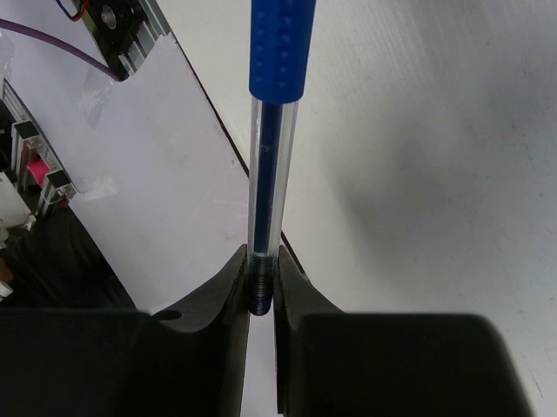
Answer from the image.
**Question:** Range to the blue pen near (268, 156), in mm?
**Answer:** 81 mm.

**Question:** What's the distance to point (131, 270) from the camera position, in mm?
**Answer:** 682 mm.

**Question:** What's the distance to point (530, 46) from the camera position, in mm?
**Answer:** 148 mm.

**Question:** Does the camera see point (503, 290) at a greater distance than point (101, 77)?
**Answer:** Nope.

**Question:** Depth estimate for point (533, 356), please. Answer in mm.
**Answer:** 216 mm.

**Question:** What depth would a depth sensor at the camera report for point (117, 252), in mm?
**Answer:** 686 mm.

**Question:** I want to know how far point (62, 62) is from the camera. Answer in mm.
**Answer:** 448 mm.

